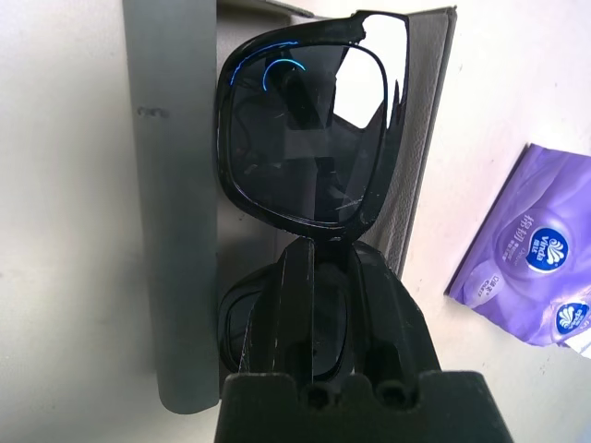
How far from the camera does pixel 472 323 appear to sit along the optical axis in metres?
0.304

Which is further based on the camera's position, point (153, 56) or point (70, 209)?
point (70, 209)

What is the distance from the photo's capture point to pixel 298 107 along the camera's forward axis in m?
0.104

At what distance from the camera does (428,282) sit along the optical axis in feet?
0.810

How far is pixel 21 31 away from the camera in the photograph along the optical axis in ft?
0.314

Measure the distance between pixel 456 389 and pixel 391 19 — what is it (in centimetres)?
8.7

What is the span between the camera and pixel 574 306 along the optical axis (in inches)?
8.34

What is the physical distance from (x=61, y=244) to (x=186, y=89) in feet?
0.224

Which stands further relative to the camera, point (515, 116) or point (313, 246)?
point (515, 116)

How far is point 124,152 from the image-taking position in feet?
0.394

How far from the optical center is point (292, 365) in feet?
0.247

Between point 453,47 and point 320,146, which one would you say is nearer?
point 320,146

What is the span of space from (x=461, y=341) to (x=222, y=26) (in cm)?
30.0

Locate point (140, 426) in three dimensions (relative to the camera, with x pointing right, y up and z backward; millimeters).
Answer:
(-70, -96, -167)

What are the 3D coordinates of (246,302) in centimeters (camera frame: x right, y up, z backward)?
(-1.6, -2.9, -12.8)

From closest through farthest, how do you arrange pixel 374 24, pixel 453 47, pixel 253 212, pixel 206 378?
pixel 374 24 < pixel 253 212 < pixel 206 378 < pixel 453 47

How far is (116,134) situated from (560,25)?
0.251 metres

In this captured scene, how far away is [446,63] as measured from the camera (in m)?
0.109

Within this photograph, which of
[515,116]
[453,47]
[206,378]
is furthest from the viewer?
[515,116]

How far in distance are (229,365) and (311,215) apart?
0.073 m

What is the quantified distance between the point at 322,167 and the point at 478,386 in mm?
70

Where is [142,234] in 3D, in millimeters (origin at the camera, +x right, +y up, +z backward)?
(-55, -5, -134)

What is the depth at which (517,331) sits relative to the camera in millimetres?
222
